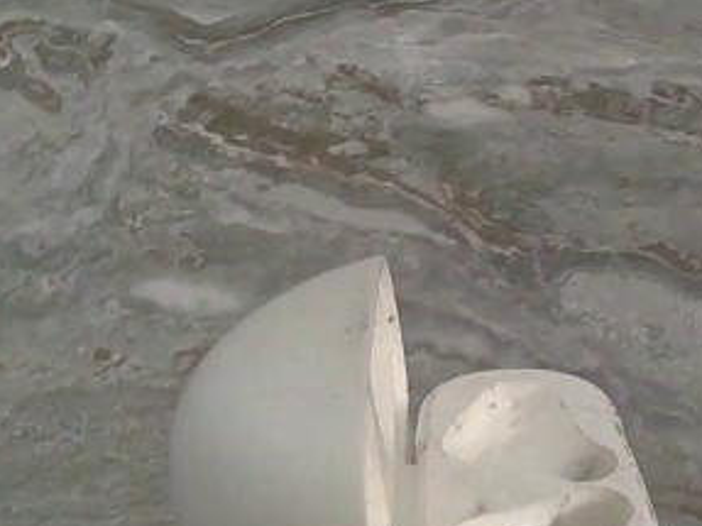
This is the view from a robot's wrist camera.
Tell me how far into the scene the spot at (519, 390) sits, measured from the camera.
85 millimeters
Distance of the spot at (536, 130) from camera < 220 millimeters? Yes or no?
no
How much is the distance from the spot at (612, 505) to the spot at (605, 174)?
356 millimeters
Given the spot at (571, 272) and the spot at (612, 505), return the one closer to the camera.
the spot at (612, 505)
